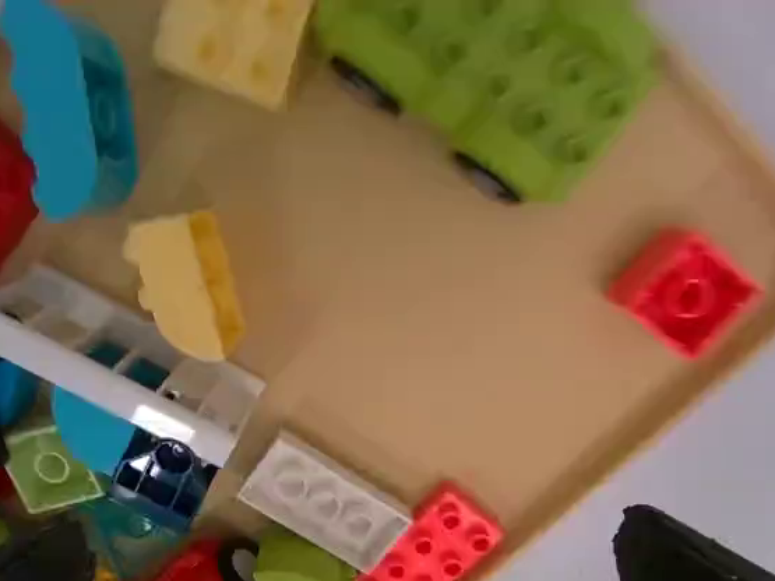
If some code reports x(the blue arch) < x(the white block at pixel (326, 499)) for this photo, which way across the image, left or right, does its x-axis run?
right
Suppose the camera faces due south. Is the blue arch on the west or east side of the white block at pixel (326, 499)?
east
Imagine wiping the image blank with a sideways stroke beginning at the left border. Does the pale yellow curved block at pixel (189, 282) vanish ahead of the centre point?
yes
